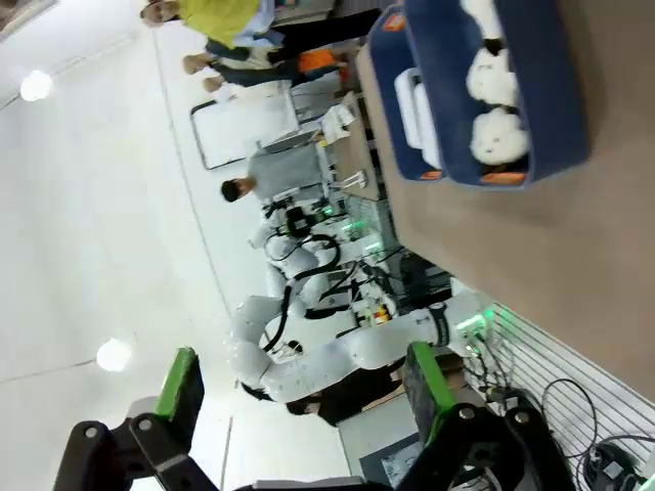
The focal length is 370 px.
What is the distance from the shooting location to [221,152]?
465.2cm

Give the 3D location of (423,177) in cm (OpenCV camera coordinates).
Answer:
(16.1, -12.8, 60.9)

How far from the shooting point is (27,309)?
3.775 m

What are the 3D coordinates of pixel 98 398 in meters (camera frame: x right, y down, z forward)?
(-3.360, 2.134, 4.436)

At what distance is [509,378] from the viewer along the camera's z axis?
0.915 metres

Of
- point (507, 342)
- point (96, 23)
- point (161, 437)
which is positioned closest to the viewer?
point (161, 437)

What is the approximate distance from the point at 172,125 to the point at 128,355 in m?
3.125

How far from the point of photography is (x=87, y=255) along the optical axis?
4068 mm

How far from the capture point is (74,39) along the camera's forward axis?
3189 mm

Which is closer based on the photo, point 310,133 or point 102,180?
point 310,133

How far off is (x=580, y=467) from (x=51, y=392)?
5594mm

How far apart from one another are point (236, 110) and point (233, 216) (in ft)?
4.600

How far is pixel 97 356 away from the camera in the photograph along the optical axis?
431.8 cm

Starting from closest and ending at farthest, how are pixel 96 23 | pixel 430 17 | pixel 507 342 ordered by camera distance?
pixel 430 17, pixel 507 342, pixel 96 23

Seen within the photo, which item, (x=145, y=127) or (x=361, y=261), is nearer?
(x=361, y=261)

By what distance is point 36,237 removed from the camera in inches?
146.44

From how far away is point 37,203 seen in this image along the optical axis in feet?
11.967

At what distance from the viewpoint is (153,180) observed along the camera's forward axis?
13.858ft

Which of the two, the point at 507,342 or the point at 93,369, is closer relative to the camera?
the point at 507,342

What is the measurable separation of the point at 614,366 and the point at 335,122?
2209 millimetres

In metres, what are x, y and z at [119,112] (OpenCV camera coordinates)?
(-2.554, -1.722, 3.829)

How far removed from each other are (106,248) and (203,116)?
2.104m

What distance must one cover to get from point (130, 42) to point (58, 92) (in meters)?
1.103
